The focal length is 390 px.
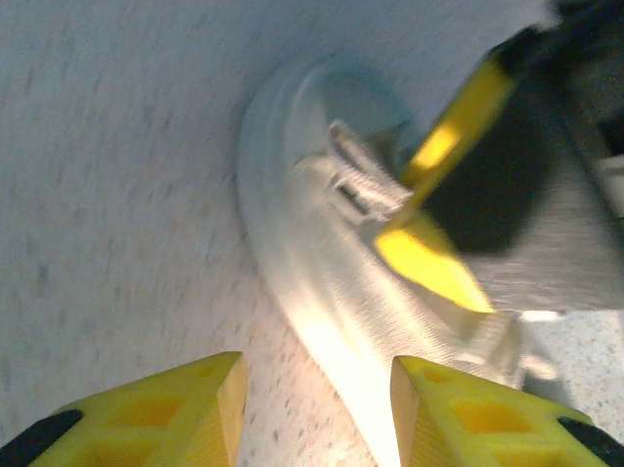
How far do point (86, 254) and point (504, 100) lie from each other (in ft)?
0.546

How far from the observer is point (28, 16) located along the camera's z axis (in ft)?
0.572

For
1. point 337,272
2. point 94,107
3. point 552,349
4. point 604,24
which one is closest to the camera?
point 604,24

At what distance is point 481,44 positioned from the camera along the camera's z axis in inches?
11.54

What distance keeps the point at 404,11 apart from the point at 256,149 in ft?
0.604

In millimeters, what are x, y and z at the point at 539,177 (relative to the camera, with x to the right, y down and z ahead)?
(48, -12, 81)

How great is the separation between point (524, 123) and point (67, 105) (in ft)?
0.608

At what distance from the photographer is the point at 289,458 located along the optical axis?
0.182 metres

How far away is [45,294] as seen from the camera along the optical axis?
0.516 ft

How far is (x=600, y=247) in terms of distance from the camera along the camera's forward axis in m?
0.083

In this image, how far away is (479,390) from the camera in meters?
0.072

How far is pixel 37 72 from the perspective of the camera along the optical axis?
6.75 inches

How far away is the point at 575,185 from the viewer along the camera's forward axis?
3.11 inches

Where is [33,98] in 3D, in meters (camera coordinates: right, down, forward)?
(-0.123, -0.060, 0.169)

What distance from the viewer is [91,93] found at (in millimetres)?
179

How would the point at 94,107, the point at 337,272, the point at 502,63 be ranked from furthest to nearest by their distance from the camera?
the point at 94,107
the point at 337,272
the point at 502,63

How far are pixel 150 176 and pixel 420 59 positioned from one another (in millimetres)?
196

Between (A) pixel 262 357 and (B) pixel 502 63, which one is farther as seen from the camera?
(A) pixel 262 357

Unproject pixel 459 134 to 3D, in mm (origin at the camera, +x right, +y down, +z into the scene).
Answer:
(54, -37, 142)

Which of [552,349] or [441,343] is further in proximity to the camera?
[552,349]

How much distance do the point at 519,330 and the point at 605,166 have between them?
7.6 centimetres

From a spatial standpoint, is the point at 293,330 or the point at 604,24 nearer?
the point at 604,24

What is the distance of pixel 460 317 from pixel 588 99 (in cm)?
8.5
